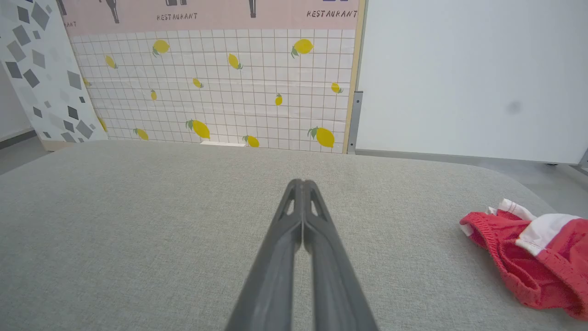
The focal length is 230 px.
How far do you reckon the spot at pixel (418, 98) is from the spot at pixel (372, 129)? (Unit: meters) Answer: 0.227 meters
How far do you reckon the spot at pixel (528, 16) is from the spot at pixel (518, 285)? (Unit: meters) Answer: 1.087 meters
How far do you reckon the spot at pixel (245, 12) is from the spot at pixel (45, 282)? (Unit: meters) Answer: 0.898 meters
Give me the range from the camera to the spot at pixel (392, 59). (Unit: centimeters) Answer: 91.8 centimeters
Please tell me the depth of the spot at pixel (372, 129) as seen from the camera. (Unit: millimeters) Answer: 1072 millimeters
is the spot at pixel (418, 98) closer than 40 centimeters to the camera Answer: nope
